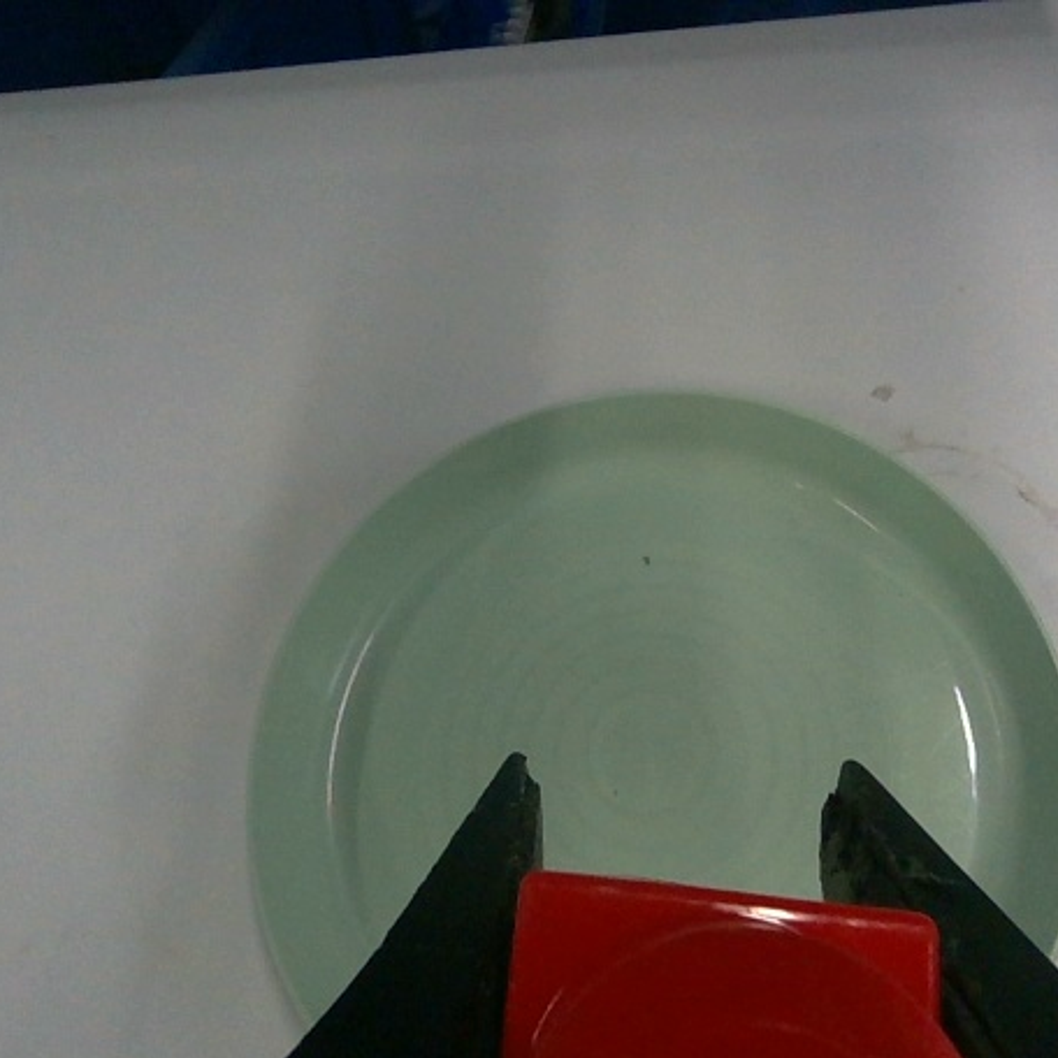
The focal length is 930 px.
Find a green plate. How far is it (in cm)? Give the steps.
Position in the image: (662, 629)
Edge pixels: (255, 728), (1052, 653)
Size in pixels = sqrt((1052 - 255)^2 + (728 - 653)^2) = 801 px
Physical size: about 19.8 cm
Distance = focal length * physical size / size in pixels = 930 * 19.8 / 801 = 23.0 cm
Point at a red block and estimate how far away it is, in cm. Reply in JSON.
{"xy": [720, 1001], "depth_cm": 6.2}
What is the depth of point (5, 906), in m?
0.230
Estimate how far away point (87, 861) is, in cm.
23.2
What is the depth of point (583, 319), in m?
0.293
